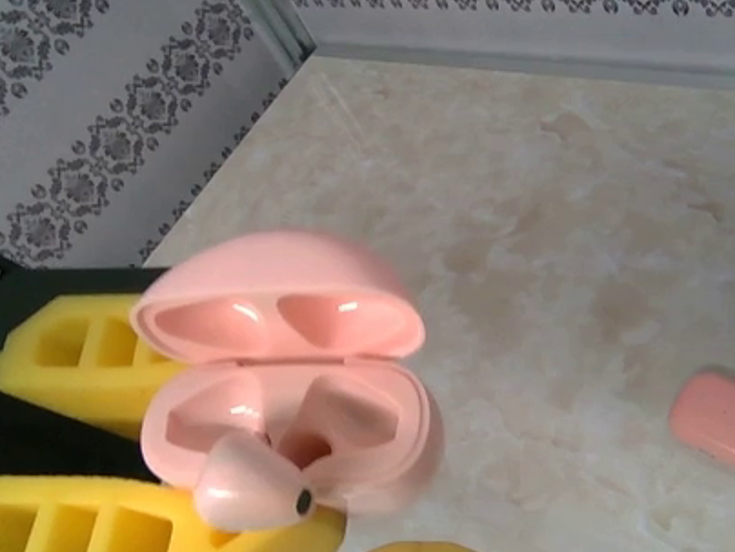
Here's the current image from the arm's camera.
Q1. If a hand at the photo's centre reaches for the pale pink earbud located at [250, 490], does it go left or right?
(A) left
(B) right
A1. A

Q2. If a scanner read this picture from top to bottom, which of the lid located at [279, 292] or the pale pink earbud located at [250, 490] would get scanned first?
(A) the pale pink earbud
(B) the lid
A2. B

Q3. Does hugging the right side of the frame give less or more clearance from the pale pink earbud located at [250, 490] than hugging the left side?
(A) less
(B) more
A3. B

